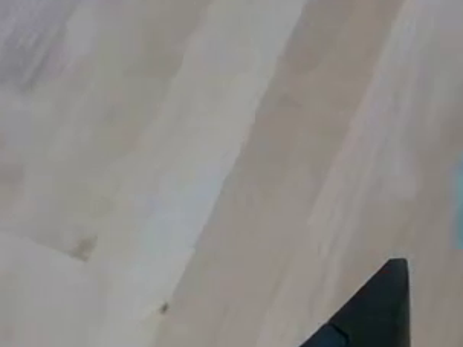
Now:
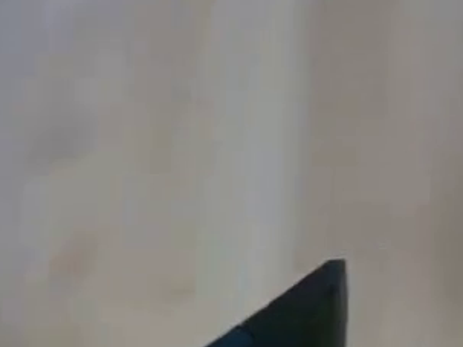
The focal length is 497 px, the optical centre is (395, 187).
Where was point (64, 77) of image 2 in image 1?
[32, 23]
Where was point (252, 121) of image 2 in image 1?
[196, 124]
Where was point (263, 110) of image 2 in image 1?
[210, 119]
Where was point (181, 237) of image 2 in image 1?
[86, 205]
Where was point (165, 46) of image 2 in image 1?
[141, 32]
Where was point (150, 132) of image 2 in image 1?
[96, 100]
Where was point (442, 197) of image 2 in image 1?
[340, 246]
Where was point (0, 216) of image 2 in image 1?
out of view
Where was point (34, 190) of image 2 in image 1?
out of view
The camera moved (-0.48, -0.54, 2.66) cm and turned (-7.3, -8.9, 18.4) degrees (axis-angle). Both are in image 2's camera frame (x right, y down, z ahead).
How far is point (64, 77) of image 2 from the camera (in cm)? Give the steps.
Match in image 1: (32, 23)
Lens distortion: too large to triangulate
Estimated depth ≈ 24.8 cm
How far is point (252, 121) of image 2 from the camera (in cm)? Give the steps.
Match in image 1: (196, 124)
Lens distortion: small
Corrected for the turn = (196, 124) rotated by (7.3, 8.9, -18.4) degrees = (258, 117)
Parallax in x = 258 - 252 = 6 px, too small to triangulate
Estimated depth ≈ 23.5 cm
